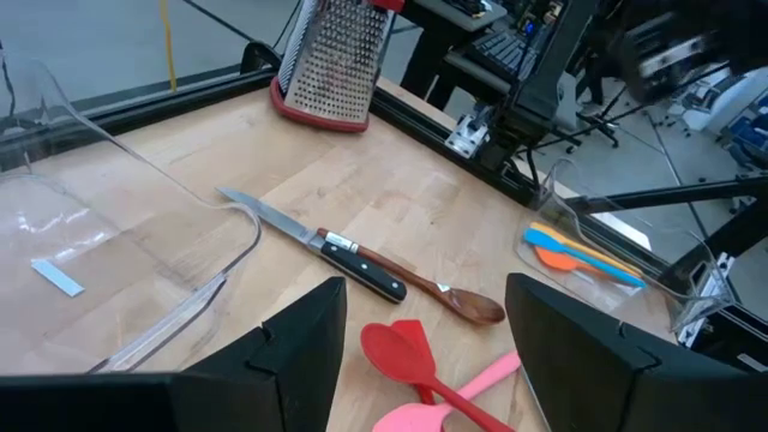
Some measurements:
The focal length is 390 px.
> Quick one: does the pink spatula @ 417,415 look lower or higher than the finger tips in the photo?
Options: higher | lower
lower
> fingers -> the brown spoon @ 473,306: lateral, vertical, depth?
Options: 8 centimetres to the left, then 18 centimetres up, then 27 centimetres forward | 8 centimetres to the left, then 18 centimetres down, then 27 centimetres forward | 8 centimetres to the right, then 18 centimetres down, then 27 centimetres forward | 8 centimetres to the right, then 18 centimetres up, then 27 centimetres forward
8 centimetres to the right, then 18 centimetres down, then 27 centimetres forward
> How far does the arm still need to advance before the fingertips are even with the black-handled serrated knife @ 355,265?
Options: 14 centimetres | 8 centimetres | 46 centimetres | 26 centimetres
26 centimetres
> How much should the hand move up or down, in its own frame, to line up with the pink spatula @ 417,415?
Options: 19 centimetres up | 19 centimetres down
19 centimetres down
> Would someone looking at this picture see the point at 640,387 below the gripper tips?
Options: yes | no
yes
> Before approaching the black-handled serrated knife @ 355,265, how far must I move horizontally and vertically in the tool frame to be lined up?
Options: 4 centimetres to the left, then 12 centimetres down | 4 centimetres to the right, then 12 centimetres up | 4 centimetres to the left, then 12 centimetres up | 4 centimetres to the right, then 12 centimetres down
4 centimetres to the left, then 12 centimetres down
